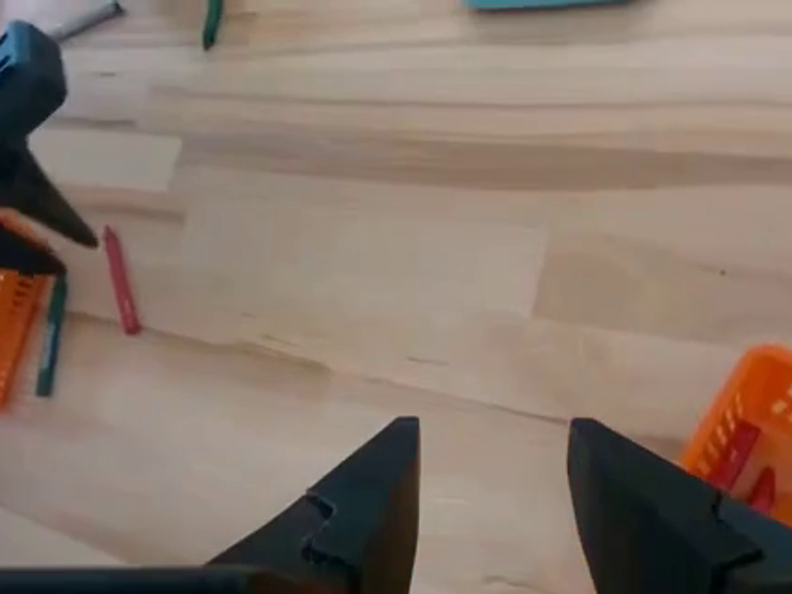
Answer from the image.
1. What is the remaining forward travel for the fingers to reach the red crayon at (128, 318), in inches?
10.8 inches
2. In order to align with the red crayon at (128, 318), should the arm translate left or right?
left
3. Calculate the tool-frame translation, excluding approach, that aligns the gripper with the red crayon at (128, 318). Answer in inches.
left 8.6 inches; down 2.7 inches
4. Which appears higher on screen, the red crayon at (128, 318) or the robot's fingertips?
the red crayon at (128, 318)
